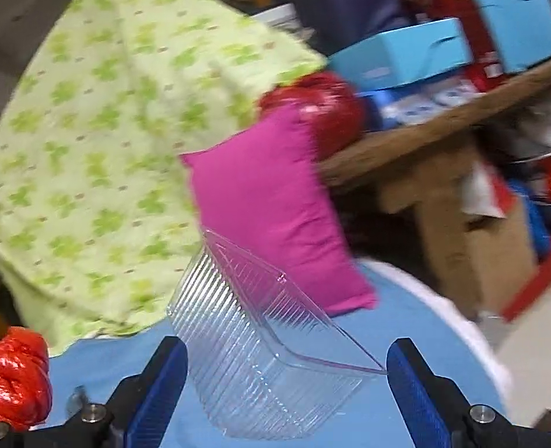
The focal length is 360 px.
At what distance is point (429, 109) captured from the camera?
2.164ft

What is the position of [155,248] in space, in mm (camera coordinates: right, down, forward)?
(-424, 84, 1219)

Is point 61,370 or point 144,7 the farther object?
point 144,7

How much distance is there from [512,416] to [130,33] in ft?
5.190

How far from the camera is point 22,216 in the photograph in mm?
1145

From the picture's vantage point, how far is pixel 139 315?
111.2 cm

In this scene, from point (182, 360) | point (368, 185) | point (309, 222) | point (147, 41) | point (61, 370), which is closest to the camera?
point (182, 360)

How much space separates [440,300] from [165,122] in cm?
87.5

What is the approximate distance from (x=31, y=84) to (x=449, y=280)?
159.1 cm

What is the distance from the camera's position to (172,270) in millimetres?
1180

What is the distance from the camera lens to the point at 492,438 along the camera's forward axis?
5.7 centimetres

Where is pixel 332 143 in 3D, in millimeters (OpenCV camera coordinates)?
(101, -146, 632)

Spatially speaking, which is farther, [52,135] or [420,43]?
[52,135]

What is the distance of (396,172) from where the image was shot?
0.661 m

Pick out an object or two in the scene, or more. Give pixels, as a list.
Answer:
- clear ribbed plastic tray (266, 348)

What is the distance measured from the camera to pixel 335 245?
0.581m

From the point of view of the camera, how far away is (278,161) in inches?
21.61

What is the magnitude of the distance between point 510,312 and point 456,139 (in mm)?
585
